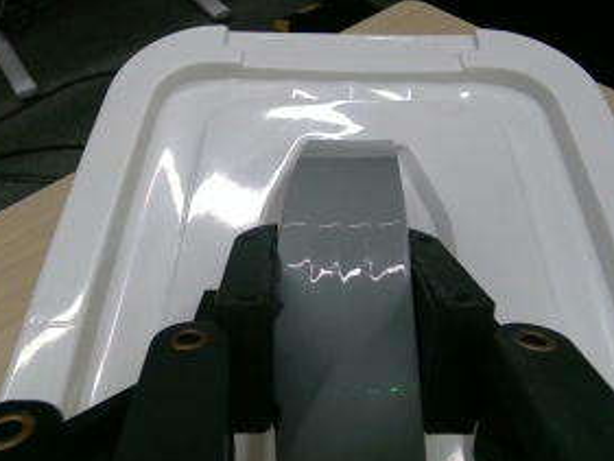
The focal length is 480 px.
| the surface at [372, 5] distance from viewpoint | 1727 millimeters. |
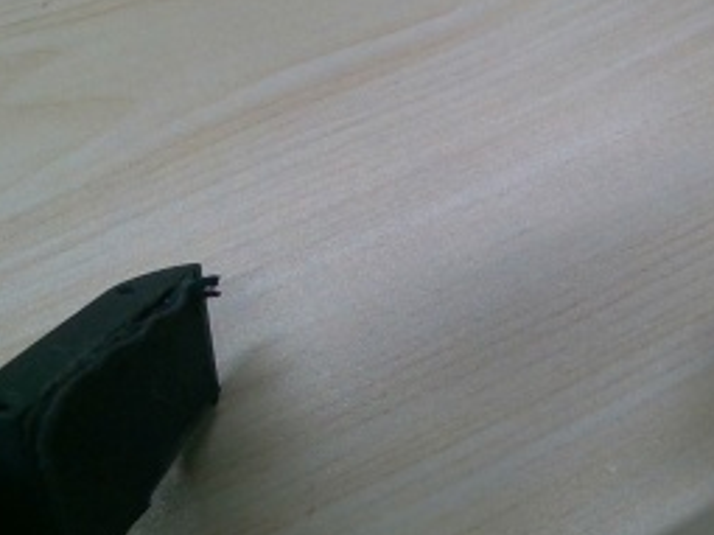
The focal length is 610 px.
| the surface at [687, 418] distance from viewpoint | 91 millimeters. |
